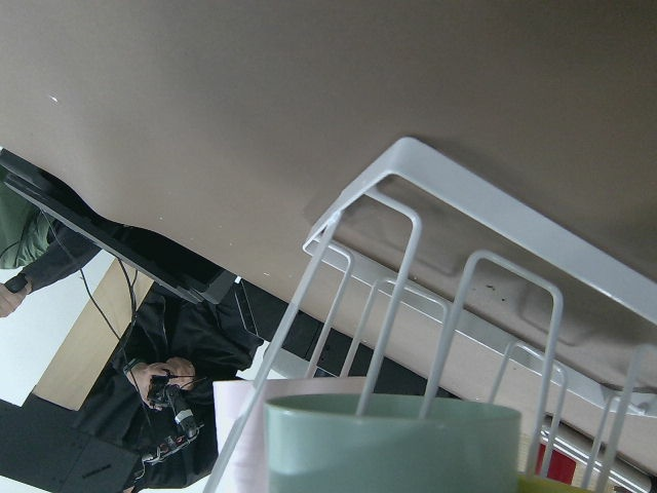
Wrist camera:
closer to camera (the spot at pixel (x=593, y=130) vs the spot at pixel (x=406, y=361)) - the spot at pixel (x=593, y=130)
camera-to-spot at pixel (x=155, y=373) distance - 1.32 meters
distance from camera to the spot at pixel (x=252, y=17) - 0.14 meters
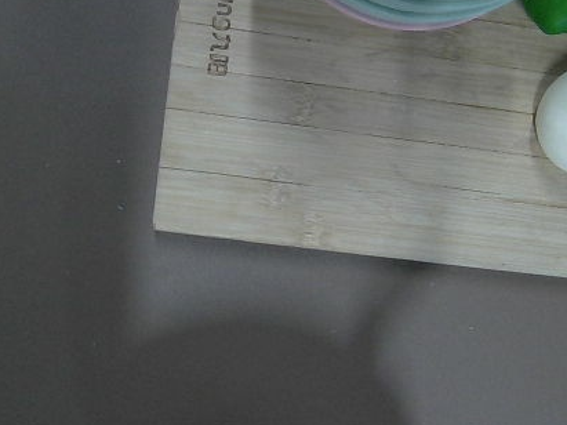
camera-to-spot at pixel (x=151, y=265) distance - 0.35 meters
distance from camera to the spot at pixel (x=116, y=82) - 0.34 meters
